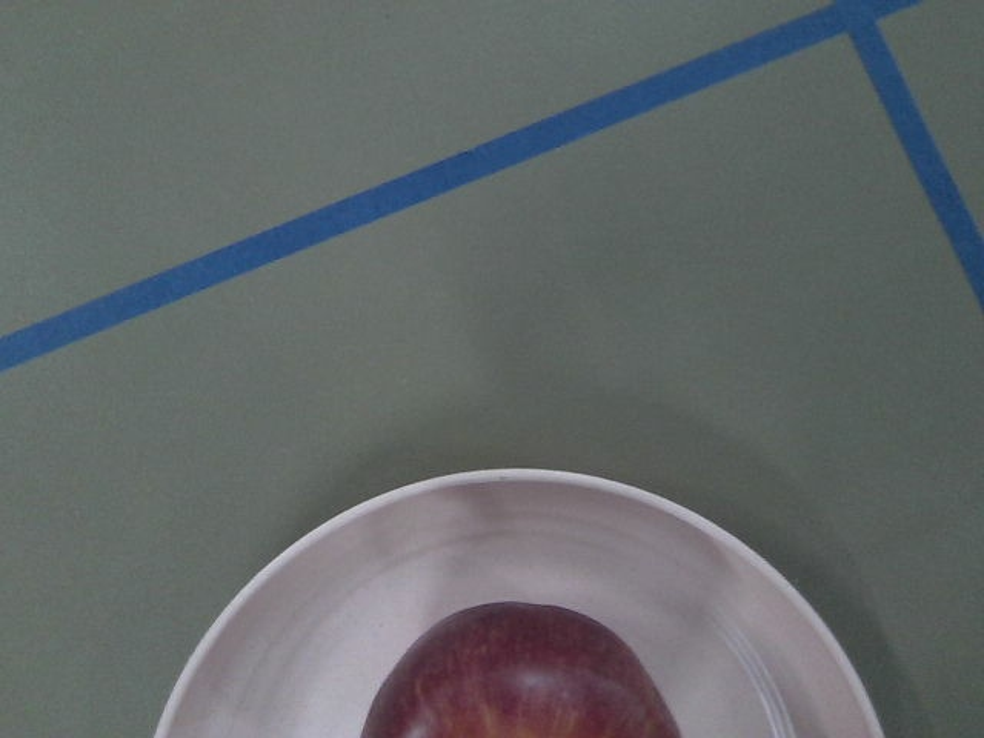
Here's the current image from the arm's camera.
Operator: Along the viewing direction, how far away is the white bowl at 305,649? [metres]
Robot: 0.205
